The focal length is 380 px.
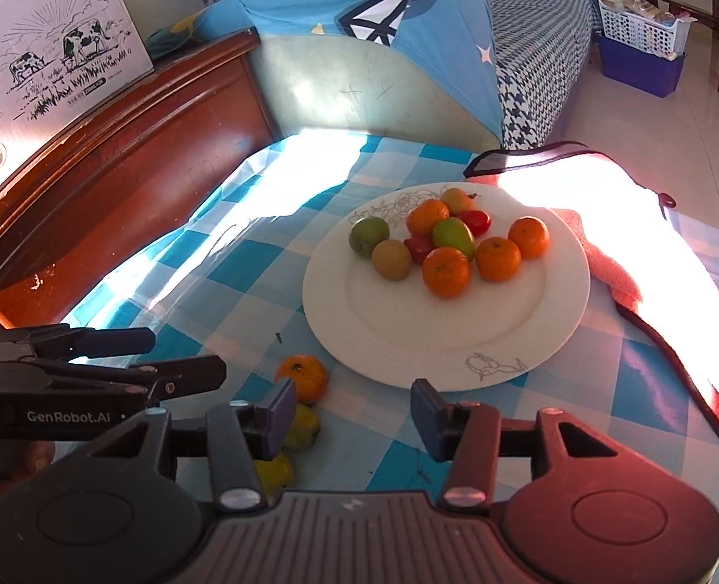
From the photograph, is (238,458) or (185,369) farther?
(185,369)

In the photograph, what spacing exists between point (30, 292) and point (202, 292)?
19.9cm

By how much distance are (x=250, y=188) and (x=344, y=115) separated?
0.151 metres

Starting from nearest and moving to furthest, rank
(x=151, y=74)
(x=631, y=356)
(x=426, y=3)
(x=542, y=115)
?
(x=631, y=356), (x=426, y=3), (x=151, y=74), (x=542, y=115)

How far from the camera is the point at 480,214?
0.274 metres

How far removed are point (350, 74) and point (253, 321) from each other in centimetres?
30.7

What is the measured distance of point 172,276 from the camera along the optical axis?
357mm

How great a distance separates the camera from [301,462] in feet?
0.655

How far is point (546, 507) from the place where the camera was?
0.050 m

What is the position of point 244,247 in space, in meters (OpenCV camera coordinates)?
(-0.110, -0.043, 0.353)

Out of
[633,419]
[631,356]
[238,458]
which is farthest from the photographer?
[631,356]

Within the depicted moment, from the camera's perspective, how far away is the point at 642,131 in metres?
0.928

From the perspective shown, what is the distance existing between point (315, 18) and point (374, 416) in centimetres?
41.1

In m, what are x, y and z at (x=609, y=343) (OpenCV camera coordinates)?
(0.158, 0.032, 0.203)

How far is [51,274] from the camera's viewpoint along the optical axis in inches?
11.81

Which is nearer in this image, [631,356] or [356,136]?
[631,356]

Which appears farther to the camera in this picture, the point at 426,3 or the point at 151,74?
the point at 151,74

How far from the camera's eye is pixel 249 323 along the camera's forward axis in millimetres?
284

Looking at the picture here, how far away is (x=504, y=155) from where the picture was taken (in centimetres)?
35.4

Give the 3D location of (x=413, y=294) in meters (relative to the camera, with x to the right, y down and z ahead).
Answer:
(0.037, 0.002, 0.260)

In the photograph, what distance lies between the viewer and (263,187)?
43.5 cm

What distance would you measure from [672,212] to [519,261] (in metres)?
0.194

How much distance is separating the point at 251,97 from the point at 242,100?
0.018m
